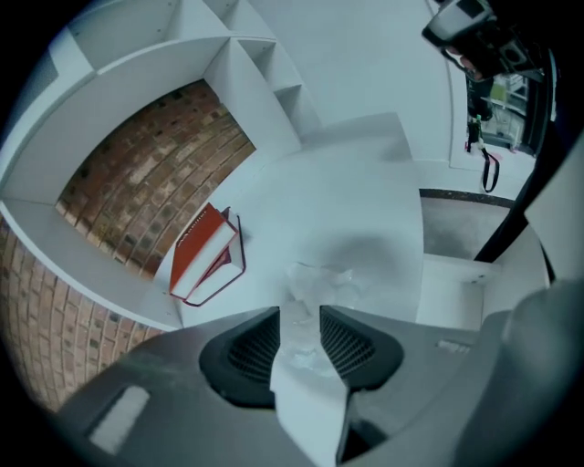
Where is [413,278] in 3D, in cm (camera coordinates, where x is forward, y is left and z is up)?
(11.8, -12.8, -4.6)

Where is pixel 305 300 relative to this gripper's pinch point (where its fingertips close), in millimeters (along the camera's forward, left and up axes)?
(55, -5, -28)

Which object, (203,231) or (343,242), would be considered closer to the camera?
(343,242)

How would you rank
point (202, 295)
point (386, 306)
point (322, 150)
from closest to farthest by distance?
1. point (386, 306)
2. point (202, 295)
3. point (322, 150)

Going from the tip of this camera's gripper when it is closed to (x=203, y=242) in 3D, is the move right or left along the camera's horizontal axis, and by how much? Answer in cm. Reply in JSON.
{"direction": "left", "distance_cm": 17.0}

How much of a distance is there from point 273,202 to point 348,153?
239 millimetres

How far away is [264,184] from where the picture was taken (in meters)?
0.436

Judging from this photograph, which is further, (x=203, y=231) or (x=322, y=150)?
(x=322, y=150)

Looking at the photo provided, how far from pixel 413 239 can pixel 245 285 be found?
26.1 centimetres

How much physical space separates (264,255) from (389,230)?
0.671 ft

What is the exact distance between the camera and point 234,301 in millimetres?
217

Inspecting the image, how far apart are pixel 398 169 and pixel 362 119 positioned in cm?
44.6

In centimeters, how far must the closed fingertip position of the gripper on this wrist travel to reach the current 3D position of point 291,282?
8.2

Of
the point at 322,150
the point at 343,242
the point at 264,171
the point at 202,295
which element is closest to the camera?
the point at 343,242

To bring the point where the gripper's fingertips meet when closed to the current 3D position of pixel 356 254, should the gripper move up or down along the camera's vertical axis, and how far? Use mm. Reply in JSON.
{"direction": "up", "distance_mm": 29}

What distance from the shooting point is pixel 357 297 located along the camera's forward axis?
0.139 metres

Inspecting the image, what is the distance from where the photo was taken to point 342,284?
0.156 metres

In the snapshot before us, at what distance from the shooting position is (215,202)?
47.5 centimetres

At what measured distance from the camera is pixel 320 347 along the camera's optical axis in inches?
4.89

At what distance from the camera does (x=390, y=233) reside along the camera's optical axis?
160mm

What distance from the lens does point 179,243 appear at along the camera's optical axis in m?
0.309

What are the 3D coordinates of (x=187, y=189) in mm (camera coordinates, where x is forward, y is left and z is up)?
(442, 419, 184)

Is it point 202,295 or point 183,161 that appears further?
point 183,161

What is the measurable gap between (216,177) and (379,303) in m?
0.675

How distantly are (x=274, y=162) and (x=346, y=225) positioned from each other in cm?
46.3

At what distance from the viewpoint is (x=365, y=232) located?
180 millimetres

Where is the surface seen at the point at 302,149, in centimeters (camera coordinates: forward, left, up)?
(48.9, -2.9, 34.4)
